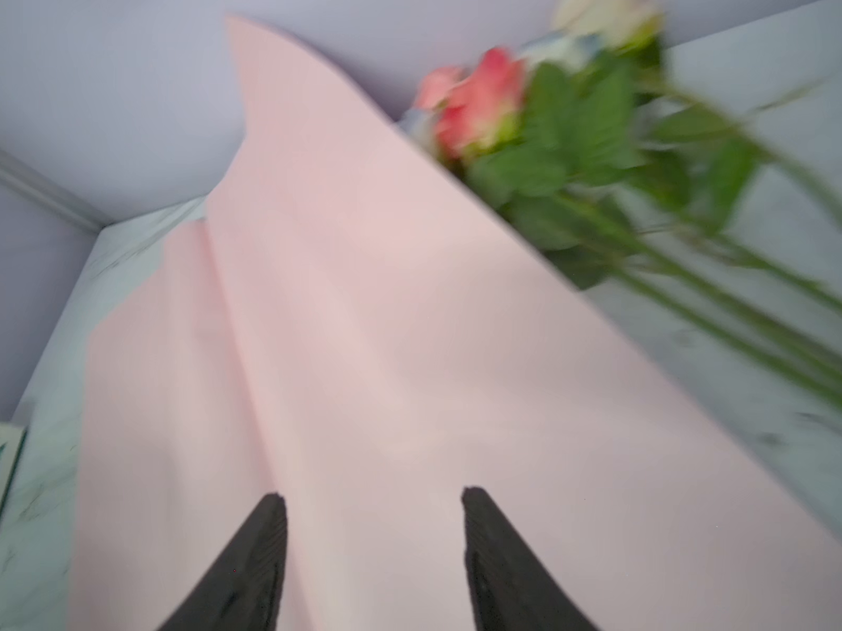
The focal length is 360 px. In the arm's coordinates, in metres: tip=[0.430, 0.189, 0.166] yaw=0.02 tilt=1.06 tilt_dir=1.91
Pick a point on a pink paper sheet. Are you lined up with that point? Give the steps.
Pink paper sheet: at (350, 353)
Spot straight below the gripper: (489, 513)
Error right in the image ≈ -0.093 m
Error up in the image ≈ 0.111 m
Image right, in the arm's axes = (cos(yaw), sin(yaw)) = (cos(0.02), sin(0.02)) = (1.000, 0.020)
Image up, in the arm's axes = (-sin(yaw), cos(yaw)) = (-0.020, 1.000)
Move = error right · image right + error up · image up = -0.093 · (1.000, 0.020) + 0.111 · (-0.020, 1.000) = (-0.095, 0.109) m
New position = tip + move = (0.430, 0.189) + (-0.095, 0.109) = (0.335, 0.298) m
Distance to move = √((-0.095)² + 0.109²) = 0.145 m
Lined up (within 0.02 m)? 0.145 ≥ 0.02, so no
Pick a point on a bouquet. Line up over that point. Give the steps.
Bouquet: at (568, 132)
Spot straight below the gripper: (489, 513)
Error right in the image ≈ 0.095 m
Error up in the image ≈ 0.198 m
Image right, in the arm's axes = (cos(yaw), sin(yaw)) = (cos(0.02), sin(0.02)) = (1.000, 0.020)
Image up, in the arm's axes = (-sin(yaw), cos(yaw)) = (-0.020, 1.000)
Move = error right · image right + error up · image up = 0.095 · (1.000, 0.020) + 0.198 · (-0.020, 1.000) = (0.091, 0.200) m
New position = tip + move = (0.430, 0.189) + (0.091, 0.200) = (0.521, 0.389) m
Distance to move = √(0.091² + 0.200²) = 0.220 m
Lined up already (within 0.02 m)? 0.220 ≥ 0.02, so no
